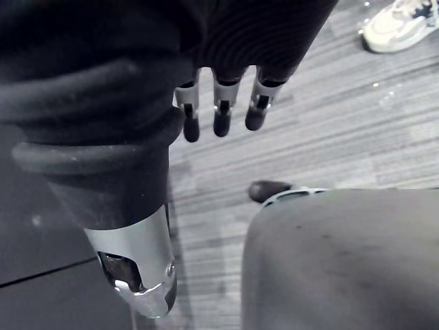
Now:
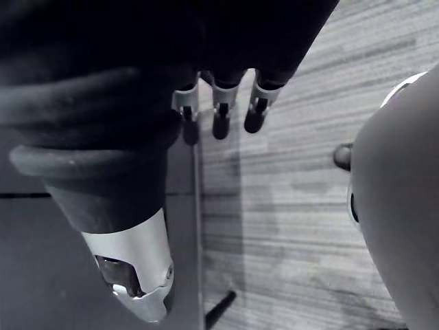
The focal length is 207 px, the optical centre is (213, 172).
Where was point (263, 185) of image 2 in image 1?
[197, 224]
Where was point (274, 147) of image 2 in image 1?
[201, 188]
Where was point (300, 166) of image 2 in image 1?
[225, 202]
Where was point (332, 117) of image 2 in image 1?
[243, 159]
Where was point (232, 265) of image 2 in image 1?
[179, 309]
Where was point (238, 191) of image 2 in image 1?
[176, 232]
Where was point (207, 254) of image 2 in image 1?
hidden
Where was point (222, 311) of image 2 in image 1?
out of view
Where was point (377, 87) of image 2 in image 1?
[271, 134]
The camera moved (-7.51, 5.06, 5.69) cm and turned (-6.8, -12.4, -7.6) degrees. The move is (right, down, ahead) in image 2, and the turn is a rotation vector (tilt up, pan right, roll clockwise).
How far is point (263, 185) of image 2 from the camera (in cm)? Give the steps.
In image 1: (197, 224)
Lens distortion: small
Corrected for the turn = (197, 224) rotated by (6.8, 12.4, 7.6) degrees = (237, 199)
Parallax in x = 237 - 263 = -26 px
Pixels from centre = 237 - 213 = 24 px
Depth = (focal length · move right - pixels from centre · move ahead) / parallax = (207 · (-7.51) - 24 · 5.69) / (-26) = (-1554.57 - 136.56) / (-26) = -1691.13 / (-26) = 65.0 cm
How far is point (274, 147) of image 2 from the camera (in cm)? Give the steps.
In image 1: (201, 188)
Lens distortion: small
Corrected for the turn = (201, 188) rotated by (6.8, 12.4, 7.6) degrees = (246, 165)
Parallax in x = 246 - 274 = -28 px
Pixels from centre = 246 - 213 = 33 px
Depth = (focal length · move right - pixels from centre · move ahead) / parallax = (207 · (-7.51) - 33 · 5.69) / (-28) = (-1554.57 - 187.77) / (-28) = -1742.34 / (-28) = 62.2 cm
